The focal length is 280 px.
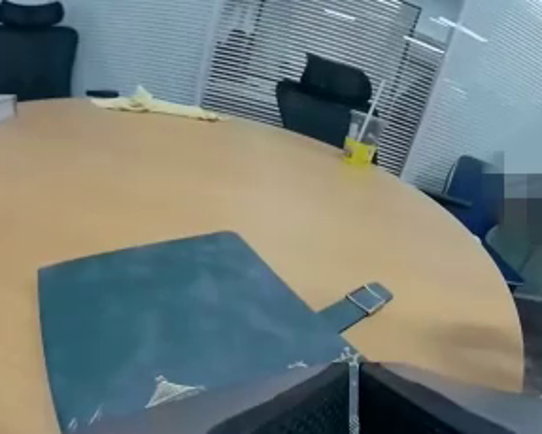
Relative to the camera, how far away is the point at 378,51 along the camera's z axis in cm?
115.4

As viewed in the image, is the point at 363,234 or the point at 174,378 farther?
the point at 363,234

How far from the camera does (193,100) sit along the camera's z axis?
54.15 inches

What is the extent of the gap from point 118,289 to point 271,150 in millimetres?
468

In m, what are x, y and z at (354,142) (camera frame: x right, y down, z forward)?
(0.189, -0.178, 0.635)

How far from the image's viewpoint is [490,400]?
0.171 ft

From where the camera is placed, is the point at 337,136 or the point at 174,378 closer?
the point at 174,378

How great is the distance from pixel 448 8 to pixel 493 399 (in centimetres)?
158.1

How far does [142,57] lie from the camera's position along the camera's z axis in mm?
1329

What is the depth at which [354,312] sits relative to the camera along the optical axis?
0.195 m

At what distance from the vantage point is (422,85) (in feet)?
3.835

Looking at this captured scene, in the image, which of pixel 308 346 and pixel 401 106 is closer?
pixel 308 346

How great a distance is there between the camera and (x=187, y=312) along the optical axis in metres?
0.165

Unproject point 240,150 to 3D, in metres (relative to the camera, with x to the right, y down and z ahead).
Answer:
(-0.059, -0.125, 0.541)

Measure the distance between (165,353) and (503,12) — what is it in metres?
1.724

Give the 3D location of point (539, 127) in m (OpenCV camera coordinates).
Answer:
(1.403, -0.513, 1.054)

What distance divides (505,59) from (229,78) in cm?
137.3

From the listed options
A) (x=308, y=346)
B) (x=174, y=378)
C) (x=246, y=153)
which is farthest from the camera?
(x=246, y=153)

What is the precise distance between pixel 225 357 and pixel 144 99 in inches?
27.57

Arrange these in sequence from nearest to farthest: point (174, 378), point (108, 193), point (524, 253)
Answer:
point (174, 378)
point (108, 193)
point (524, 253)

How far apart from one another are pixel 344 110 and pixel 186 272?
1.100m

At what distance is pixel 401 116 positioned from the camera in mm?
1253

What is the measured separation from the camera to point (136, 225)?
0.840ft
